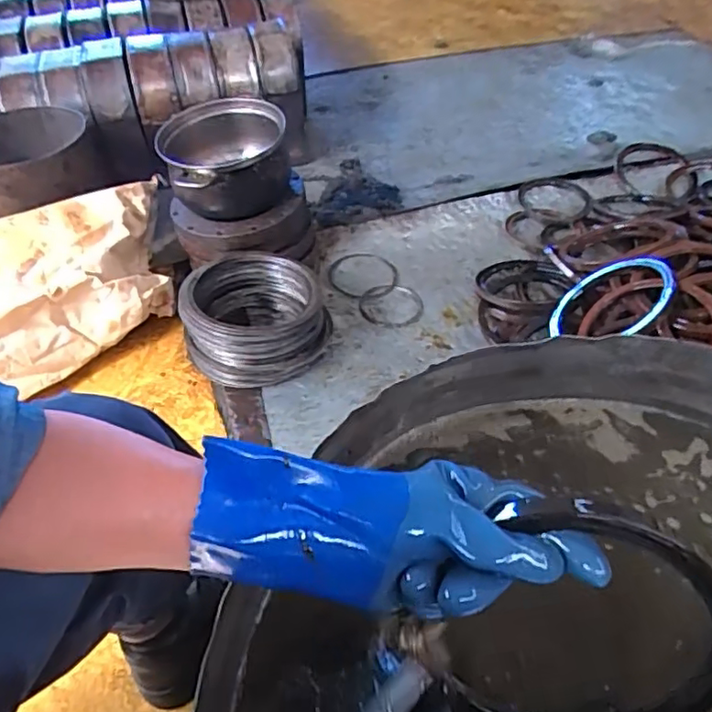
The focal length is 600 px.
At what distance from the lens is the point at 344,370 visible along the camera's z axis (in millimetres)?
1002

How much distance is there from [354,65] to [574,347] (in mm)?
2077

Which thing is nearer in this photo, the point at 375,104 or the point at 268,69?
the point at 268,69

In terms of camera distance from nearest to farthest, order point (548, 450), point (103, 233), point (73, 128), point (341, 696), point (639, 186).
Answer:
point (341, 696) < point (548, 450) < point (103, 233) < point (73, 128) < point (639, 186)

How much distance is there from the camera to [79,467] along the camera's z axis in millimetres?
326

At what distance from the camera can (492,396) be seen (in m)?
0.589

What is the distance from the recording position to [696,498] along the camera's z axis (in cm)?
54.0

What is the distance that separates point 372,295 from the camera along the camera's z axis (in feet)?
3.779

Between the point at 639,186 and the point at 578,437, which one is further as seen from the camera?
the point at 639,186

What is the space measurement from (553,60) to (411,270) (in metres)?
1.473

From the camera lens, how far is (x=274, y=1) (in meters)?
1.826

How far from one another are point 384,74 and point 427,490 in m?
2.213

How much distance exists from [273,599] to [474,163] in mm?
1386

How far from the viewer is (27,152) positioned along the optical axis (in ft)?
3.984

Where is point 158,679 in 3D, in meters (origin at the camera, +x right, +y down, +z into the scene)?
(-0.219, 0.357, 0.670)

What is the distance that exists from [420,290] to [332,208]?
32.2cm

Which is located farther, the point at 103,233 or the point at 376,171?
the point at 376,171

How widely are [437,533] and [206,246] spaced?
0.851 metres

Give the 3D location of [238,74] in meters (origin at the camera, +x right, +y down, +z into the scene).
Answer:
(-0.299, -0.717, 1.509)

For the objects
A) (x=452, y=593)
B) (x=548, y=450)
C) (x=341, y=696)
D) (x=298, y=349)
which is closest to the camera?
(x=452, y=593)

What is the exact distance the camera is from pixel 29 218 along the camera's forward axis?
105.1 centimetres

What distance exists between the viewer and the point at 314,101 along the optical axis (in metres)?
2.092

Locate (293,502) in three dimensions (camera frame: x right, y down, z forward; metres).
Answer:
(-0.034, 0.080, 0.328)
